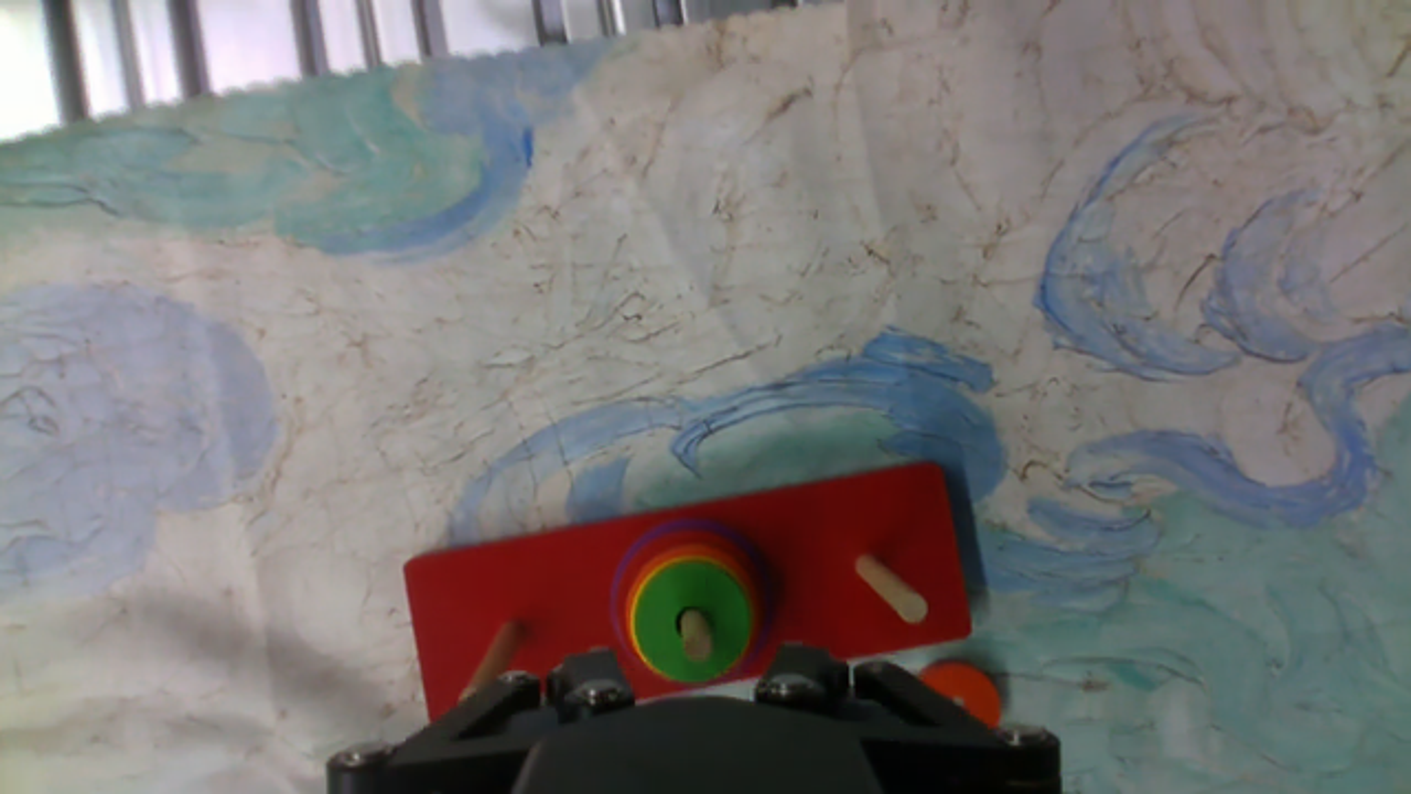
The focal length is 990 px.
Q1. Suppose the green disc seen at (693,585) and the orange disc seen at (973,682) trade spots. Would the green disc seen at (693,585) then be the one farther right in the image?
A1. Yes.

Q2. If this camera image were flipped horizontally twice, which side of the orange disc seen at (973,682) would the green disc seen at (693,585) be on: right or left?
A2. Left.

